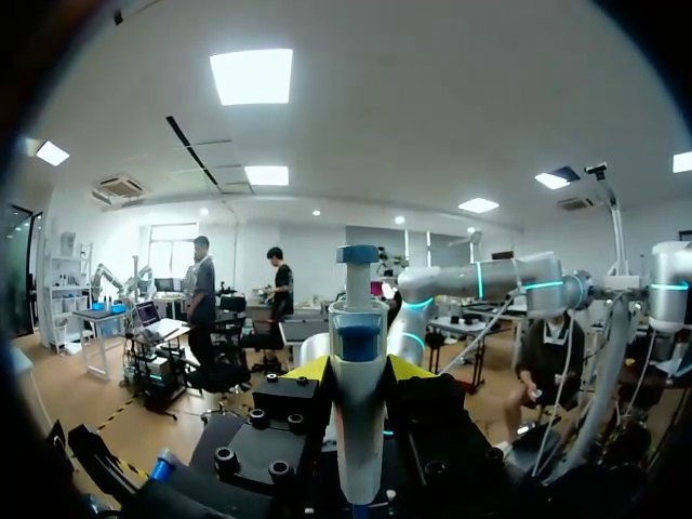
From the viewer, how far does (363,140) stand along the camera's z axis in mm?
2139

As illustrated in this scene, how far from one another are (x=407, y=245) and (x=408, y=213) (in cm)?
167.0

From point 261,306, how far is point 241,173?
2.066 m

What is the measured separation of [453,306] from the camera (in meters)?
4.331

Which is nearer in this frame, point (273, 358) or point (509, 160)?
point (509, 160)

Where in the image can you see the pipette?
(357, 369)

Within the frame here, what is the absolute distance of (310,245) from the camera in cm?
529.2

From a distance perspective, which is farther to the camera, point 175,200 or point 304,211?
point 304,211

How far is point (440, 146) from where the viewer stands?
2155 millimetres

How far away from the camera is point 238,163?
2381mm

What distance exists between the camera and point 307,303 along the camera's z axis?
3823 mm

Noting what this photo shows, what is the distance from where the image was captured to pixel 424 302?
2.107 ft

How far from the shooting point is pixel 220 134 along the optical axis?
66.86 inches

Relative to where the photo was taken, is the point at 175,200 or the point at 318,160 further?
the point at 175,200

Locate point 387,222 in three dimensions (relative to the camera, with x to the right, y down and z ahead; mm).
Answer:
(716, -1129, 5249)

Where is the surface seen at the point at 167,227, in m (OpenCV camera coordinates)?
(-4.835, -1.099, 4.294)

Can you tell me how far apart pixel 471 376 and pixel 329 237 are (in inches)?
167.76

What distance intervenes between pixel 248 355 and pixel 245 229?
9.831 feet
